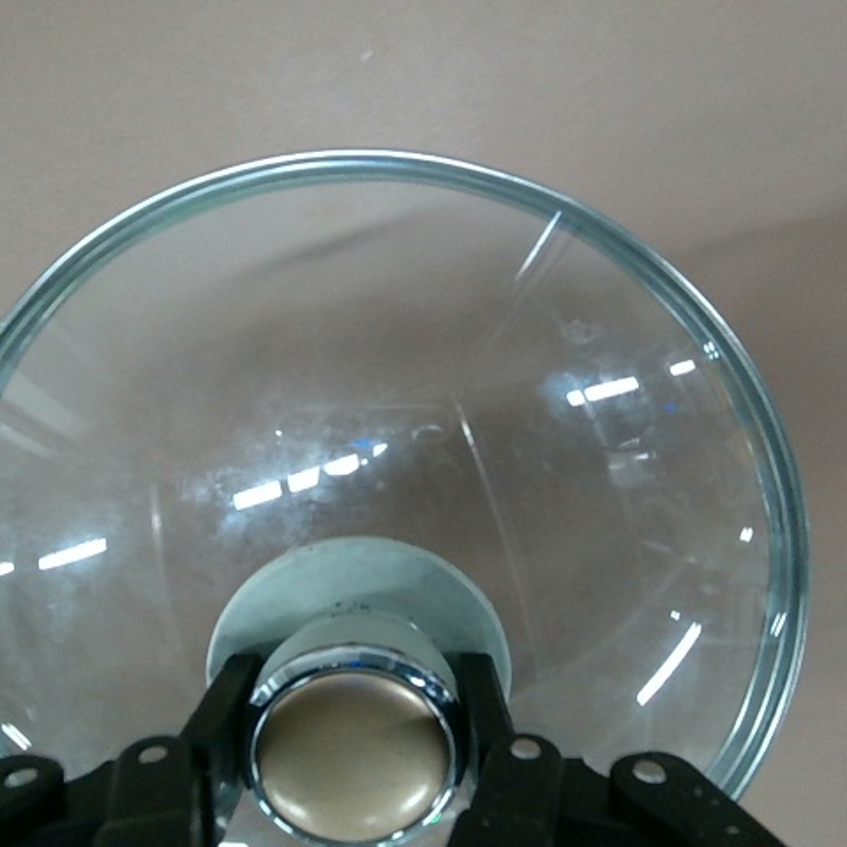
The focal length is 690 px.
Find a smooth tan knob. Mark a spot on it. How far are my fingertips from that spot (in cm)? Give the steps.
Where the fingertips would meet: pixel (357, 689), depth ≈ 16.4 cm
Smooth tan knob: pixel (353, 750), depth ≈ 13.0 cm
Forward = object depth − fingertip depth = 13.0 − 16.4 = -3.4 cm
Right of the fingertips ≈ 0.1 cm
Down from the fingertips ≈ -0.1 cm
Distance = √(forward² + right² + down²) = √((-3.4)² + 0.1² + (-0.1)²) = 3.4 cm
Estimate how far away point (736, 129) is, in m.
0.275
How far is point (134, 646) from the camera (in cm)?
23.1
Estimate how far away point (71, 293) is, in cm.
17.0
